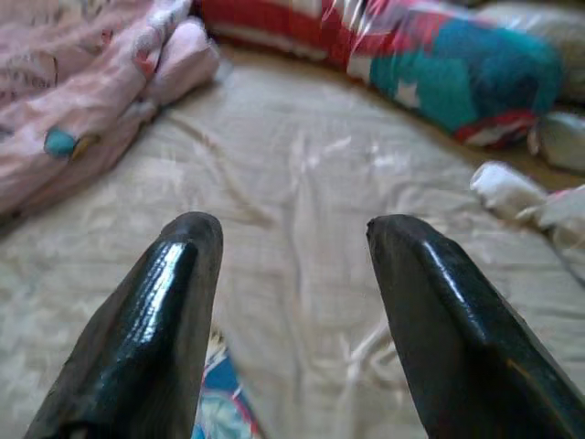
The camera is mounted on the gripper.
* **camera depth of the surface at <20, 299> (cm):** 39.8
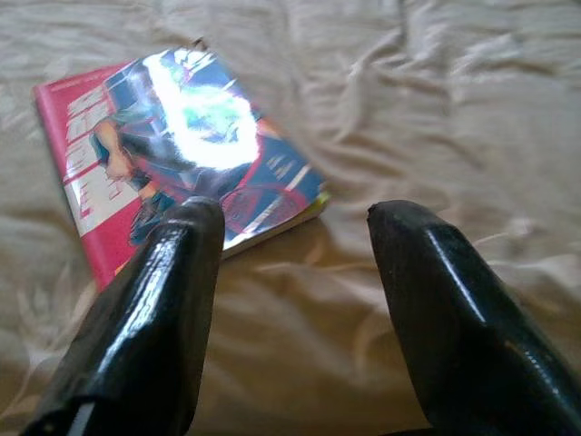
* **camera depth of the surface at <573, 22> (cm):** 43.6
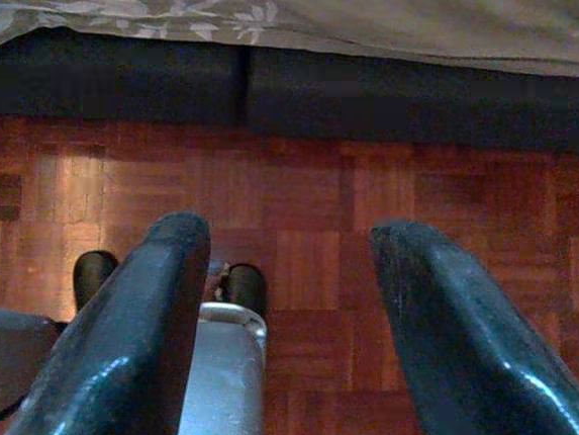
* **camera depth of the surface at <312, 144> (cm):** 70.2
